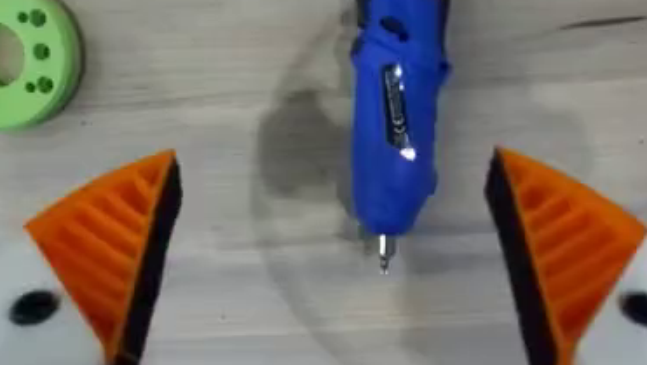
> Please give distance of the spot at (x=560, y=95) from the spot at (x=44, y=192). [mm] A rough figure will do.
Approximately 321 millimeters.
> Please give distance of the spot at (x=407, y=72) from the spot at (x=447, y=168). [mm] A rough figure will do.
Approximately 77 millimeters.
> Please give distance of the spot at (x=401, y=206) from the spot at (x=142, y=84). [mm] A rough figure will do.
Approximately 173 millimeters.
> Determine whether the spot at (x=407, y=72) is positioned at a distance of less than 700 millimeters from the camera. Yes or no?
Yes.
